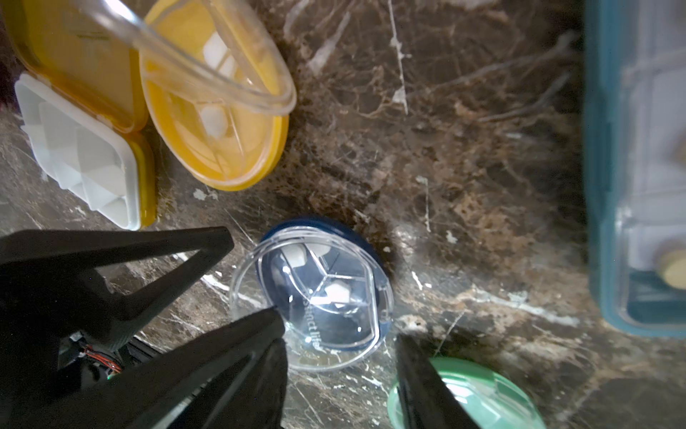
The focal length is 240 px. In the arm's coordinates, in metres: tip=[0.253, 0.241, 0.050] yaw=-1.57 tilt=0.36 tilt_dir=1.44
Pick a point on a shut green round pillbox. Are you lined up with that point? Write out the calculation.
Shut green round pillbox: at (482, 394)
Where the gripper would land: (364, 298)
Error right in the picture: about 0.059 m
Error up in the picture: about -0.029 m
Picture right, in the arm's axes = (cos(yaw), sin(yaw)) = (cos(-1.57), sin(-1.57)) = (0.001, -1.000)
Picture up, in the arm's axes = (-sin(yaw), cos(yaw)) = (1.000, 0.001)
Move = error right * picture right + error up * picture up = 0.059 * (0.001, -1.000) + (-0.029) * (1.000, 0.001) = (-0.029, -0.059) m
Goal = tip + move = (0.253, 0.241) + (-0.029, -0.059) = (0.224, 0.182) m
Distance to move = sqrt((-0.029)^2 + (-0.059)^2) = 0.066 m
Lined up (within 0.02 m)? 0.066 >= 0.02, so no
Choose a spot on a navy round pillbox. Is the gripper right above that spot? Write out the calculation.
Navy round pillbox: at (325, 286)
Where the gripper would land: (364, 298)
Error right in the picture: about -0.022 m
Error up in the picture: about -0.002 m
Picture right, in the arm's axes = (cos(yaw), sin(yaw)) = (cos(-1.57), sin(-1.57)) = (0.001, -1.000)
Picture up, in the arm's axes = (-sin(yaw), cos(yaw)) = (1.000, 0.001)
Move = error right * picture right + error up * picture up = -0.022 * (0.001, -1.000) + (-0.002) * (1.000, 0.001) = (-0.002, 0.022) m
Goal = tip + move = (0.253, 0.241) + (-0.002, 0.022) = (0.251, 0.263) m
Distance to move = sqrt((-0.002)^2 + 0.022^2) = 0.022 m
Lined up (within 0.02 m)? 0.022 >= 0.02, so no
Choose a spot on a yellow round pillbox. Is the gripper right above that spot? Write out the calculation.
Yellow round pillbox: at (218, 111)
Where the gripper would land: (364, 298)
Error right in the picture: about -0.075 m
Error up in the picture: about 0.080 m
Picture right, in the arm's axes = (cos(yaw), sin(yaw)) = (cos(-1.57), sin(-1.57)) = (0.001, -1.000)
Picture up, in the arm's axes = (-sin(yaw), cos(yaw)) = (1.000, 0.001)
Move = error right * picture right + error up * picture up = -0.075 * (0.001, -1.000) + 0.080 * (1.000, 0.001) = (0.080, 0.075) m
Goal = tip + move = (0.253, 0.241) + (0.080, 0.075) = (0.333, 0.316) m
Distance to move = sqrt(0.080^2 + 0.075^2) = 0.110 m
Lined up (within 0.02 m)? 0.110 >= 0.02, so no
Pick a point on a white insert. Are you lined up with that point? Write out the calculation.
White insert: at (85, 148)
Where the gripper would land: (364, 298)
Error right in the picture: about -0.174 m
Error up in the picture: about 0.059 m
Picture right, in the arm's axes = (cos(yaw), sin(yaw)) = (cos(-1.57), sin(-1.57)) = (0.001, -1.000)
Picture up, in the arm's axes = (-sin(yaw), cos(yaw)) = (1.000, 0.001)
Move = error right * picture right + error up * picture up = -0.174 * (0.001, -1.000) + 0.059 * (1.000, 0.001) = (0.059, 0.174) m
Goal = tip + move = (0.253, 0.241) + (0.059, 0.174) = (0.312, 0.415) m
Distance to move = sqrt(0.059^2 + 0.174^2) = 0.184 m
Lined up (within 0.02 m)? 0.184 >= 0.02, so no
